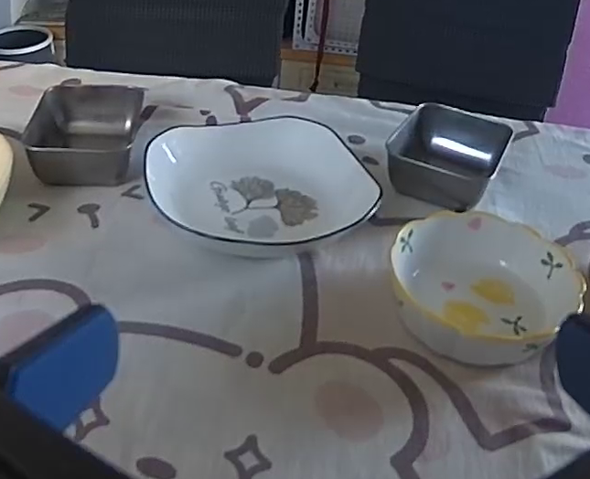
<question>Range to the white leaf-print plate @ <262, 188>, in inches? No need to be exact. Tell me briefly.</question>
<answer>The camera sees the white leaf-print plate @ <262, 188> at a depth of 24 in.</answer>
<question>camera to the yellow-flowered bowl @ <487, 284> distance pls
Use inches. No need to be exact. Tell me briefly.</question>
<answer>The yellow-flowered bowl @ <487, 284> lies at roughly 20 in from the camera.</answer>
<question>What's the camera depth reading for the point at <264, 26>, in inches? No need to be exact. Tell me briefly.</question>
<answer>The distance from the camera to the point at <264, 26> is 44 in.</answer>
